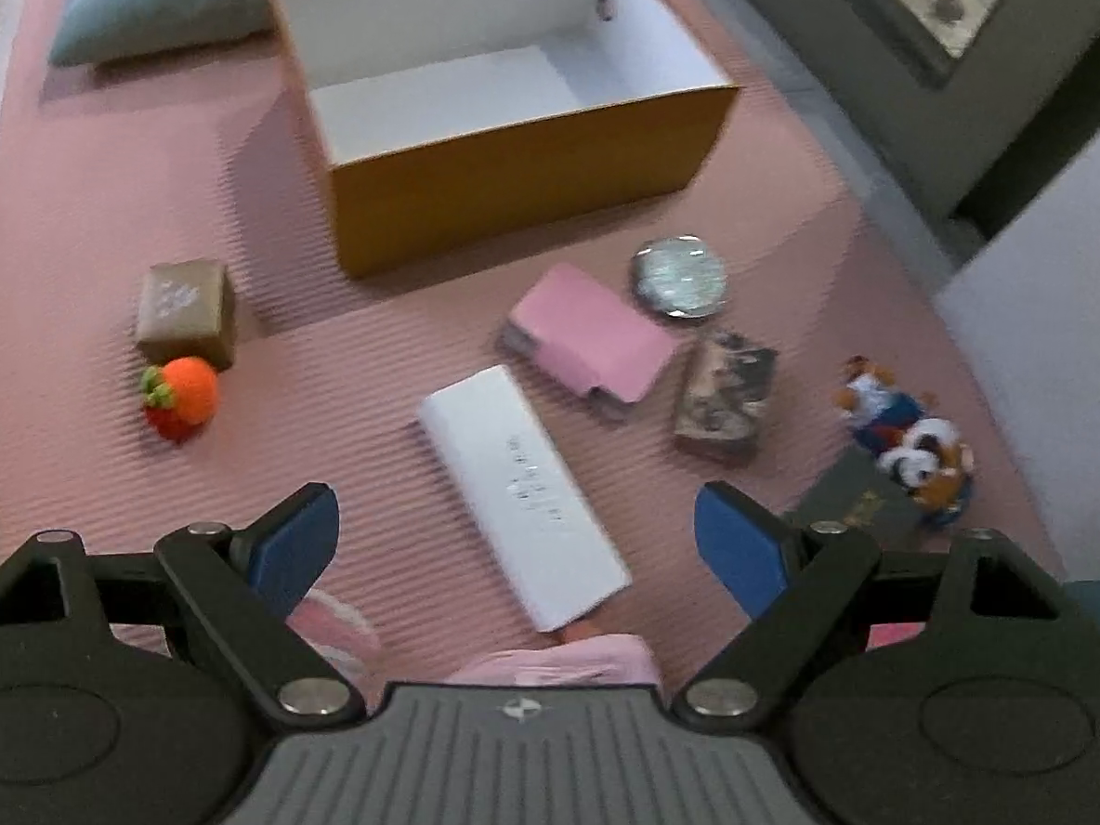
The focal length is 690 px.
In comparison with the orange box at (518, 154), is the orange toy positioned left or right in the photo?
Answer:
left
For the long white box at (522, 495) to end up at the orange toy, does it shift right or left?
Answer:
left
Can you confirm whether the long white box at (522, 495) is wider than 0.16 meters? Reply YES or NO.
Answer:
NO
On screen, must the orange toy move down or up to reach the orange box at (518, 154)?
Answer:
up
Does the long white box at (522, 495) need to move down or up in the image so that it reaches the orange box at (518, 154)?
Answer:
up
